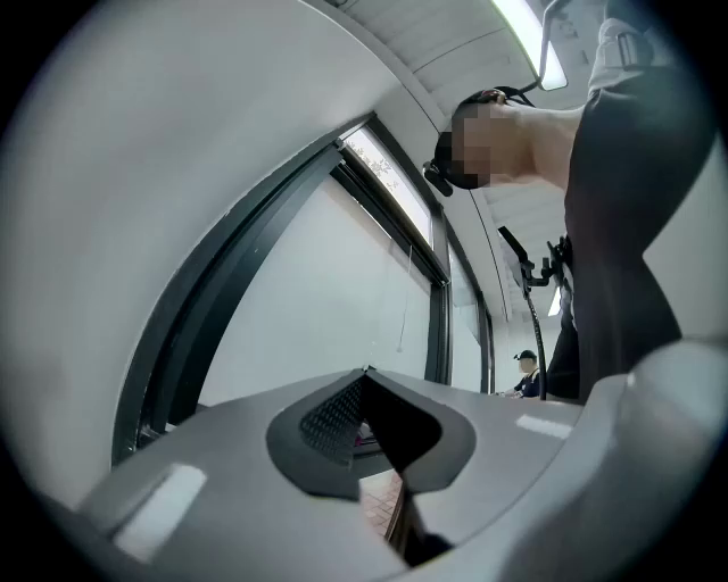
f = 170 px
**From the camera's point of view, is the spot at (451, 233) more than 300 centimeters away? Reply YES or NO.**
NO

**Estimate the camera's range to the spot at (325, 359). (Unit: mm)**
403

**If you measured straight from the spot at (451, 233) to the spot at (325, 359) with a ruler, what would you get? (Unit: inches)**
62.2

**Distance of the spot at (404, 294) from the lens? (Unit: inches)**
28.3

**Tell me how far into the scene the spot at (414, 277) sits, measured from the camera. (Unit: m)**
0.818

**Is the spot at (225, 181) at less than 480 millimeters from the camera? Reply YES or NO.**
YES

